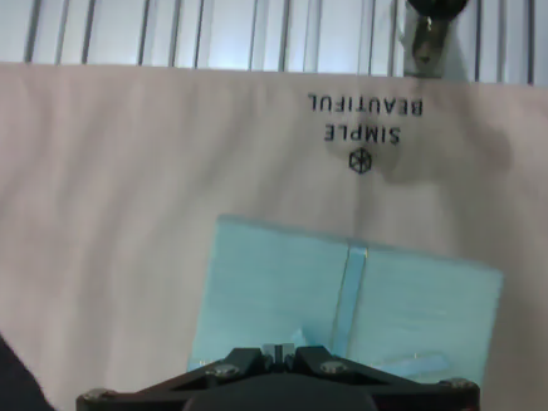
depth of the point at <202, 201>
Answer in cm.
39

Is the point at <469, 284> less than 50 centimeters away from where the picture was taken?
Yes

i need the depth for the point at <176, 24>
Answer in cm.
41

Camera distance of the point at <485, 153> (cm)?
40

how far away is the point at <202, 201> from the point at <321, 24>
Answer in cm.
16

